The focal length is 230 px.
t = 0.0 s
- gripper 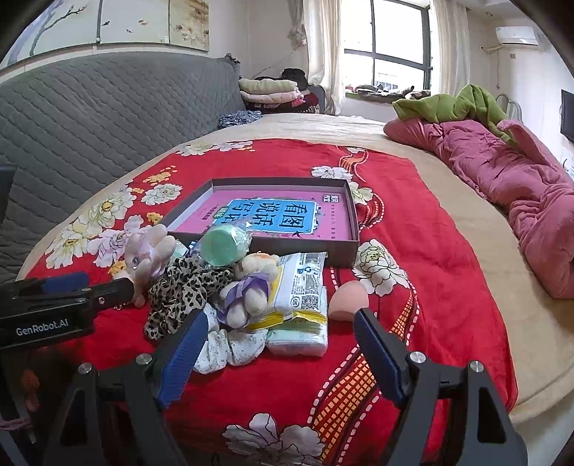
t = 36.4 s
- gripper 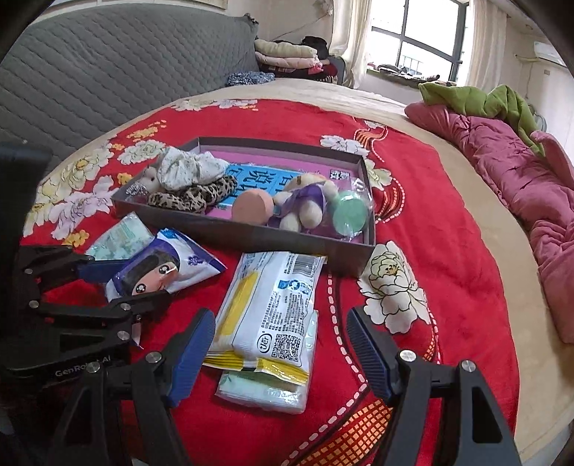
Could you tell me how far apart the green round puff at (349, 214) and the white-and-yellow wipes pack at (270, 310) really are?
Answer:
Straight-line distance, the green round puff at (349, 214) to the white-and-yellow wipes pack at (270, 310): 12.4 centimeters.
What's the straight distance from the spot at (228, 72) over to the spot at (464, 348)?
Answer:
In the real scene, the spot at (228, 72) and the spot at (464, 348) are separated by 158.9 centimeters, point to point.
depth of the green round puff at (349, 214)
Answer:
From where the picture was taken, the green round puff at (349, 214) is about 21.3 centimeters away.
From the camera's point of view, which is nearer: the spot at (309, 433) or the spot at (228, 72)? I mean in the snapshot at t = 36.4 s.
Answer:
When the spot at (309, 433) and the spot at (228, 72) are compared by distance to the camera, the closer is the spot at (309, 433).
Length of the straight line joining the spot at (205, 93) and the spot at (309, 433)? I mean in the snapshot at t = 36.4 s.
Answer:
The actual distance between the spot at (205, 93) and the spot at (309, 433) is close to 126.1 centimeters.
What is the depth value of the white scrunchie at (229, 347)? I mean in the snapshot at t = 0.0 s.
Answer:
In camera coordinates, the white scrunchie at (229, 347) has a depth of 17.8 centimeters.
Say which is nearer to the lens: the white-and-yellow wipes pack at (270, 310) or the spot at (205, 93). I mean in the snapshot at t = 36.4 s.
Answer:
Between the white-and-yellow wipes pack at (270, 310) and the spot at (205, 93), the lens is nearest to the white-and-yellow wipes pack at (270, 310).
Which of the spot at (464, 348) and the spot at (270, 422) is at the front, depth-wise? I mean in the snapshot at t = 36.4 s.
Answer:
In the depth comparison of the spot at (464, 348) and the spot at (270, 422), the closer one is the spot at (270, 422).
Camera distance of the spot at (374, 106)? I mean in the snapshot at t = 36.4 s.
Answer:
The spot at (374, 106) appears at a camera distance of 96.0 centimeters.
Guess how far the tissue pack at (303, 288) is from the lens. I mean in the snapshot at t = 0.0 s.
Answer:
The camera sees the tissue pack at (303, 288) at a depth of 21.0 centimeters.
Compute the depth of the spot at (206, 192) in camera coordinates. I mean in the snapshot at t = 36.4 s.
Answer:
As far as I can tell, the spot at (206, 192) is 22.9 centimeters from the camera.
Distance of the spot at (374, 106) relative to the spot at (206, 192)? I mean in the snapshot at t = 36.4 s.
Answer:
The 3D distance between the spot at (206, 192) and the spot at (374, 106) comes to 108.2 centimeters.
